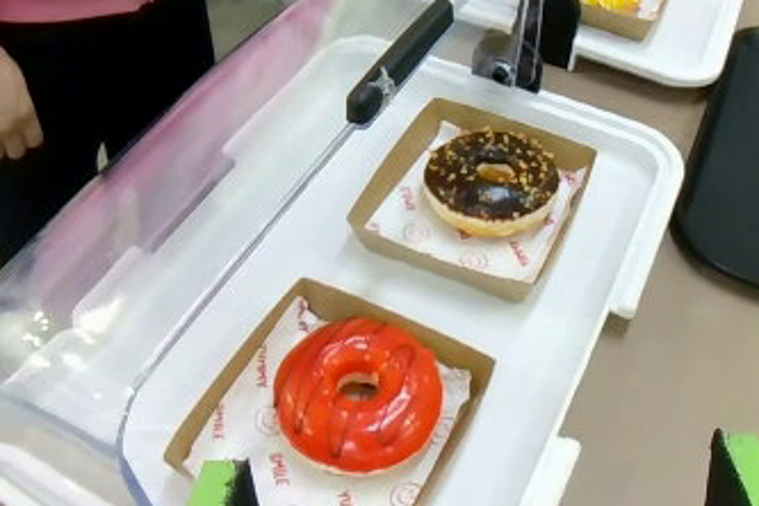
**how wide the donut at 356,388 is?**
approx. 9.1 cm

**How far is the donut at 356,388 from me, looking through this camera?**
approx. 45.5 cm

